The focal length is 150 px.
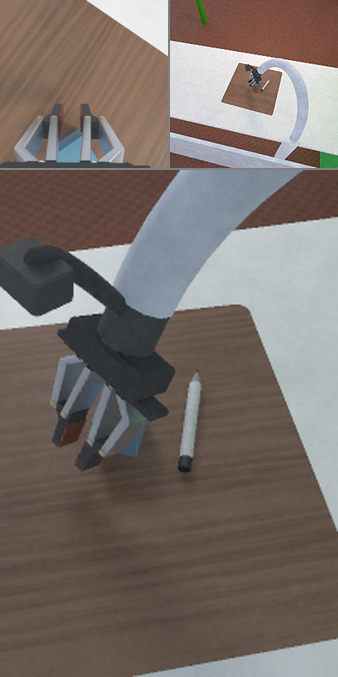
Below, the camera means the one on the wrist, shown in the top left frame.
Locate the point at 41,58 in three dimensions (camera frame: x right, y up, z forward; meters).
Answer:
(-0.064, 0.038, 0.219)

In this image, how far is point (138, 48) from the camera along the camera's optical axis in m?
0.24

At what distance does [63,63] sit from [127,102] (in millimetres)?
115

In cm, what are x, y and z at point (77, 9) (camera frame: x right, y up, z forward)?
(-1.0, 11.9, 23.6)

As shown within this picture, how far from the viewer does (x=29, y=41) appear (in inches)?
8.62

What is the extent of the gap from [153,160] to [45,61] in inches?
8.69

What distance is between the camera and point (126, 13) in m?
0.25

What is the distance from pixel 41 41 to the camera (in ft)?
0.73

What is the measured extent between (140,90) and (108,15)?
0.13 m

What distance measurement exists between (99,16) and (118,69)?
9.0 cm

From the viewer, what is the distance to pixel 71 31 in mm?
231

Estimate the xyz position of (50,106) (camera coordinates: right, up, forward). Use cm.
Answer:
(-4.9, -3.3, 21.5)

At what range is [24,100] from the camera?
21.0 centimetres

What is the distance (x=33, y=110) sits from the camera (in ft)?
0.69

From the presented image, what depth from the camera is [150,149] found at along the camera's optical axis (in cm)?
23.1

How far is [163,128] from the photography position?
0.24 meters
